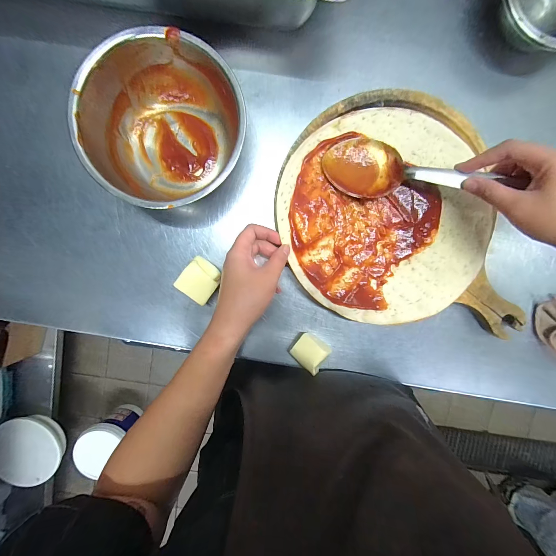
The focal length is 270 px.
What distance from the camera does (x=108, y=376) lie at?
120.3cm

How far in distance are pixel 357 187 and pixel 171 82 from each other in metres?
0.256

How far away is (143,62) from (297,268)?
0.285 metres

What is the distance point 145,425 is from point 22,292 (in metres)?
0.269

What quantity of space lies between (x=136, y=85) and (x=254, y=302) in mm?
291

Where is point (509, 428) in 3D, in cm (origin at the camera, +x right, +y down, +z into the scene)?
(109.0, 70.7, 126.6)

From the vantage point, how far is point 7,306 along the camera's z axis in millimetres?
373

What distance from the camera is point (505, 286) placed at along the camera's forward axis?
0.374 metres

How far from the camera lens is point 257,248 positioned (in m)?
0.323

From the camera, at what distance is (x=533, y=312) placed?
1.206 feet

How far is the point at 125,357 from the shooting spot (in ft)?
4.121

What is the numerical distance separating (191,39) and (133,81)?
0.299ft

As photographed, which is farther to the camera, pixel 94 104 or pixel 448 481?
pixel 94 104

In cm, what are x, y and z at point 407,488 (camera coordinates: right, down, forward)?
(7.6, 12.4, 15.9)

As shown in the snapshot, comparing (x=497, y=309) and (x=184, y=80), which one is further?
(x=497, y=309)

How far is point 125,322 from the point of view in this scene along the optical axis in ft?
1.221

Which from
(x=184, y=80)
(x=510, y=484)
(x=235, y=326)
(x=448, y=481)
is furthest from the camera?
(x=510, y=484)

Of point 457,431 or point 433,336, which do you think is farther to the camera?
point 457,431

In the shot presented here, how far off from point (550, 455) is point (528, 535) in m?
0.367

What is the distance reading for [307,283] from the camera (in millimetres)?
331

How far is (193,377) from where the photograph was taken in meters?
0.273

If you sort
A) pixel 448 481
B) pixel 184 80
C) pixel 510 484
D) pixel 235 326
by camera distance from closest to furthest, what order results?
pixel 448 481 < pixel 235 326 < pixel 184 80 < pixel 510 484

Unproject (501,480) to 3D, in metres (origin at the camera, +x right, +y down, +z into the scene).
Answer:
(1.025, 0.929, 1.236)
